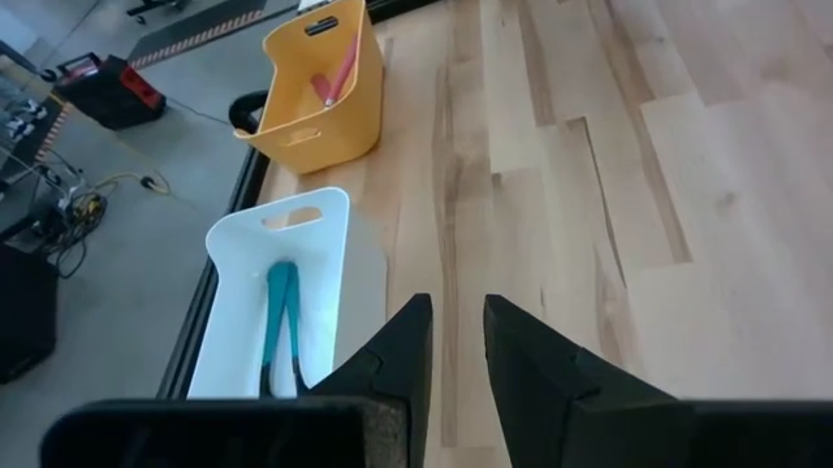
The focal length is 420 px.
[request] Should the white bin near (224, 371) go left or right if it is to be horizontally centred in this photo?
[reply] right
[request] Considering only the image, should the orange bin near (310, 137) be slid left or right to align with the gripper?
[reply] right
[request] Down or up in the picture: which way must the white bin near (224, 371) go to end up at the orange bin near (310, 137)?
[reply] up
